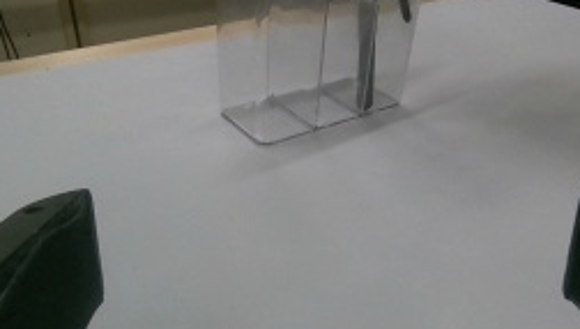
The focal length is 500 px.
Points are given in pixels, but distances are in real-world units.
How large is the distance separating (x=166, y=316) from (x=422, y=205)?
14.7cm

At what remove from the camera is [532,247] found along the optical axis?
24.9cm

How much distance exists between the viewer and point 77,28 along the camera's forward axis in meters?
1.426

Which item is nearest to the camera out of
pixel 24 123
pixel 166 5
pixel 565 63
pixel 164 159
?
pixel 164 159

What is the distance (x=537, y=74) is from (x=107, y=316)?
15.71 inches

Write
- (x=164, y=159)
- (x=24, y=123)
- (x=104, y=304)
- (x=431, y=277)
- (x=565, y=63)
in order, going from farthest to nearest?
(x=565, y=63) → (x=24, y=123) → (x=164, y=159) → (x=431, y=277) → (x=104, y=304)

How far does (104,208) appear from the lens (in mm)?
261

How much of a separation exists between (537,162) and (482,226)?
8.7cm

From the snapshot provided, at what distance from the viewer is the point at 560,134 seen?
1.148 feet

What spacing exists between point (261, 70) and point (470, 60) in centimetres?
24.8

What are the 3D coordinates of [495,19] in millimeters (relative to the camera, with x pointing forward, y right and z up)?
(568, 232, 163)

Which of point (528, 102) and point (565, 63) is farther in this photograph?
point (565, 63)

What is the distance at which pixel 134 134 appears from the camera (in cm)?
32.4

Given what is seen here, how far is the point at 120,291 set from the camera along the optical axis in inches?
8.41

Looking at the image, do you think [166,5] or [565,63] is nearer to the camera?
[565,63]

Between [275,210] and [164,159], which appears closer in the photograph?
[275,210]

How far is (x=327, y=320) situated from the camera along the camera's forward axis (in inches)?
8.08

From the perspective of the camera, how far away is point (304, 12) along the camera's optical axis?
284mm

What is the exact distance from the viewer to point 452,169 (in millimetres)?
306

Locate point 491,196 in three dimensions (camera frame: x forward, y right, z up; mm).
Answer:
(284, 114, -18)

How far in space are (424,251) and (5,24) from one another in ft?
4.635

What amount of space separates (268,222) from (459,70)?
267 millimetres

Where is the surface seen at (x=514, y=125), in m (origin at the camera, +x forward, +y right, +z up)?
(0.358, 0.160, 0.028)
